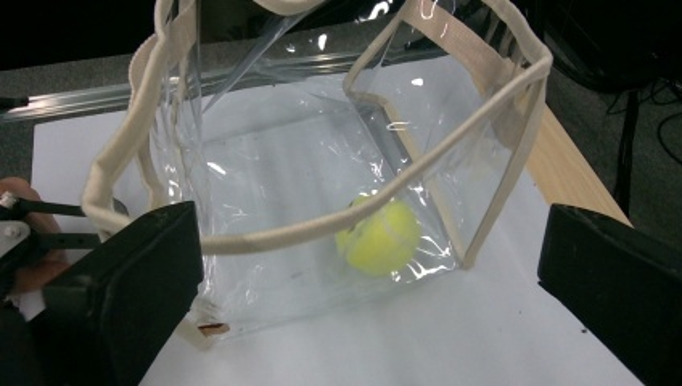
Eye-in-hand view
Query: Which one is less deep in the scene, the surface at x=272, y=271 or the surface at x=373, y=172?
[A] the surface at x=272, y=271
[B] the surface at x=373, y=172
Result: A
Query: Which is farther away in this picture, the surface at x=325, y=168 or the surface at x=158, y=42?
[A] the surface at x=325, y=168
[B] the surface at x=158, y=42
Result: A
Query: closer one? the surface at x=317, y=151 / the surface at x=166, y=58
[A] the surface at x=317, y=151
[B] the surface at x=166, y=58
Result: B
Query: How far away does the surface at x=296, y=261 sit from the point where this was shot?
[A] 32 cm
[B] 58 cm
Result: A
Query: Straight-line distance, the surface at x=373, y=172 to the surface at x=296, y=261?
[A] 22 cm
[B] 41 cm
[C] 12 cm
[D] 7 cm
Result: C
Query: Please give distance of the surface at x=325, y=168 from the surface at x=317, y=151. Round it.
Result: 2 cm
